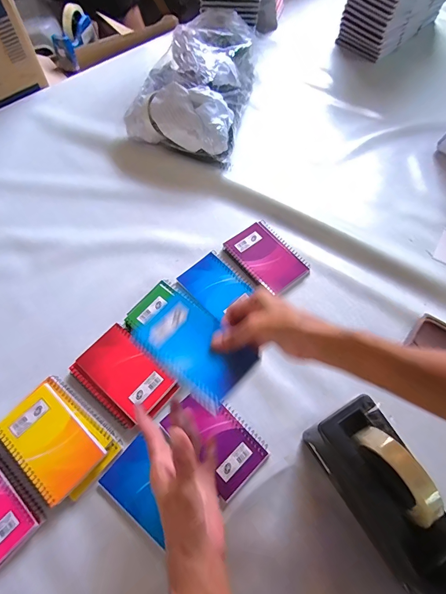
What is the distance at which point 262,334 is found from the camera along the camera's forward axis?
0.36m

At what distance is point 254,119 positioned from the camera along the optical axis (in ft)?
3.03

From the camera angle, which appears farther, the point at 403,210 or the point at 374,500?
the point at 403,210

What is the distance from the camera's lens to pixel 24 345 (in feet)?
1.71

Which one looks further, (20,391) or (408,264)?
(408,264)

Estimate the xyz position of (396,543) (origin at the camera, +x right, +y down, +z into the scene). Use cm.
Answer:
(18.6, 26.4, 37.0)

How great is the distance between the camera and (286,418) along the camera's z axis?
1.594 ft

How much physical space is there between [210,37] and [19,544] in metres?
0.91

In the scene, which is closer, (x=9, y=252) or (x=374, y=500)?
(x=374, y=500)

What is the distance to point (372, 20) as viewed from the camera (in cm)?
86.0

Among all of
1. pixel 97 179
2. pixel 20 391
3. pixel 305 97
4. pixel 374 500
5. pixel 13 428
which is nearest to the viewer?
pixel 374 500

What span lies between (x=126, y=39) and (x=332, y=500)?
44.70 inches

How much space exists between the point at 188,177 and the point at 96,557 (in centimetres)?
60.8

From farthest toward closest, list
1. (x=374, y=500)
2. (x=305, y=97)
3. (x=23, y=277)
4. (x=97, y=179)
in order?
(x=305, y=97) → (x=97, y=179) → (x=23, y=277) → (x=374, y=500)

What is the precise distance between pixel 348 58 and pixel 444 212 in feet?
1.84

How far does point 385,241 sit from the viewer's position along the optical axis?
0.63 metres

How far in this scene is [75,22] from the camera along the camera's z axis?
1051 millimetres

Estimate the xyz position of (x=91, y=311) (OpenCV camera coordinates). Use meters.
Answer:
(-0.213, 0.024, 0.556)

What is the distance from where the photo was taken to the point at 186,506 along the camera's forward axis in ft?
0.96

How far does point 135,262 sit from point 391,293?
44.1 cm

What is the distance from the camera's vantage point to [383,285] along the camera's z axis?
595mm

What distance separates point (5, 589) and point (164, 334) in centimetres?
34.3

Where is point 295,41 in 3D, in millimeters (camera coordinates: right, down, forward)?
(223, -789, 1079)
